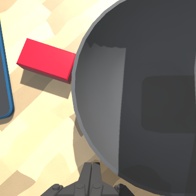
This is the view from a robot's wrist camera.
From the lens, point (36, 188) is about 18.7 cm away.
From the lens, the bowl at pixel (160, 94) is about 19.7 cm away.
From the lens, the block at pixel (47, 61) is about 18.5 cm away.
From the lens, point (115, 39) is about 18.4 cm away.
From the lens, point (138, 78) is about 19.9 cm away.
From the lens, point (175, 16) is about 18.2 cm away.
